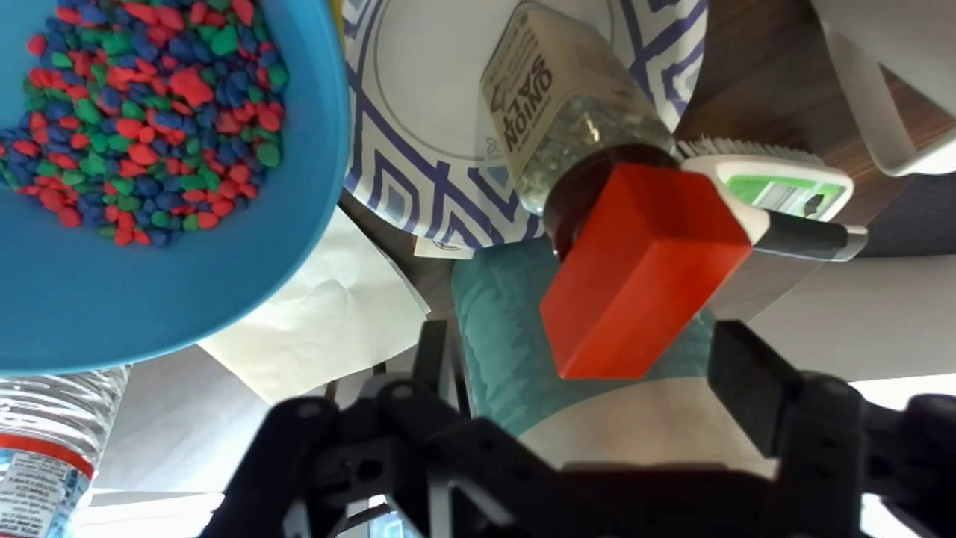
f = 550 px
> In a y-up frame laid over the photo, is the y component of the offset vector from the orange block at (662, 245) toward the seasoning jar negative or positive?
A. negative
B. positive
B
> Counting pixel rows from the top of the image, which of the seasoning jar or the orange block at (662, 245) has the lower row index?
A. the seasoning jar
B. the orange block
A
